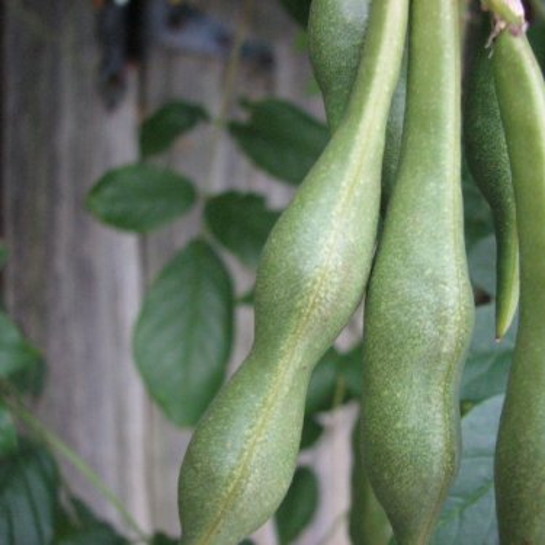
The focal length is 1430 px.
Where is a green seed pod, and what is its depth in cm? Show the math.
Location: (490, 172)
Opposite edges: (470, 23), (505, 332)
Size in the image = √((505 - 470)² + (332 - 23)²) = 311 px
Actual size ≈ 6.1 cm
Depth = focal length × actual size / size in the image = 1430 × 6.1 / 311 = 28.0 cm
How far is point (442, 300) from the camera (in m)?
0.260
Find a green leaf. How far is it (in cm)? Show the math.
Location: (186, 333)
Opposite edges: (175, 422), (198, 240)
Size in the image = √((198 - 175)² + (422 - 240)²) = 183 px
Actual size ≈ 5.3 cm
Depth = focal length × actual size / size in the image = 1430 × 5.3 / 183 = 41.4 cm
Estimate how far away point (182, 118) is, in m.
0.453
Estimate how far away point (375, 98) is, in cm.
26.5
